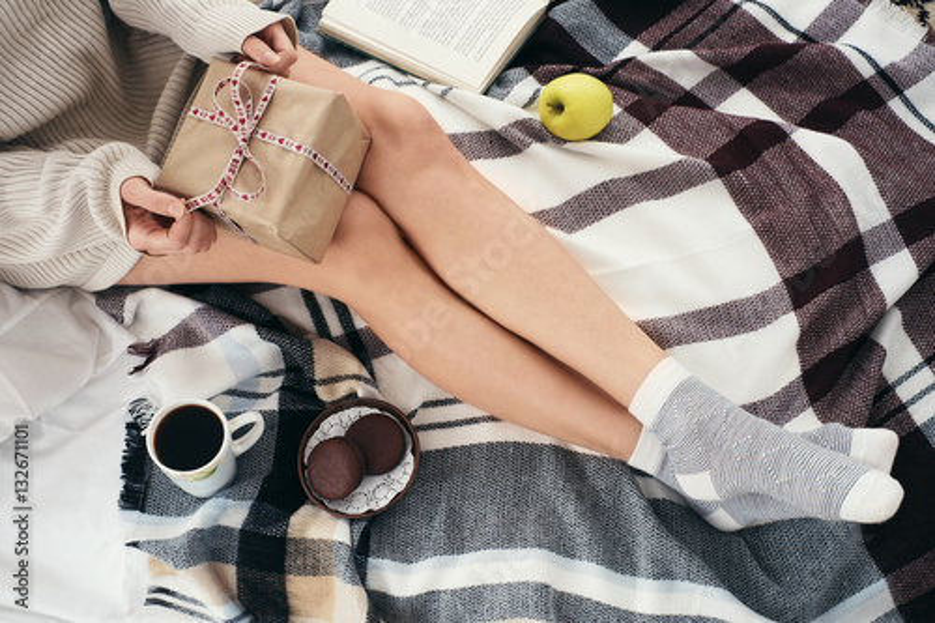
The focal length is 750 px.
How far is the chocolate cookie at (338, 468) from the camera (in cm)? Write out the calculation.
Endpoints: (334, 438), (334, 500)
Actual size ~ 7.1 cm
Size in the image = 500 - 438 = 62 px
Distance = focal length * actual size / size in the image = 750 * 7.1 / 62 = 85.9 cm
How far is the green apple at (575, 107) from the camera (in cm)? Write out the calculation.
Endpoints: (537, 107), (614, 107)
Actual size ~ 9.9 cm
Size in the image = 614 - 537 = 77 px
Distance = focal length * actual size / size in the image = 750 * 9.9 / 77 = 96.4 cm
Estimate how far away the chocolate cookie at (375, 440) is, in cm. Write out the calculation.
Endpoints: (364, 416), (392, 470)
Actual size ~ 7.1 cm
Size in the image = sqrt((392 - 364)**2 + (470 - 416)**2) = 61 px
Distance = focal length * actual size / size in the image = 750 * 7.1 / 61 = 87.3 cm
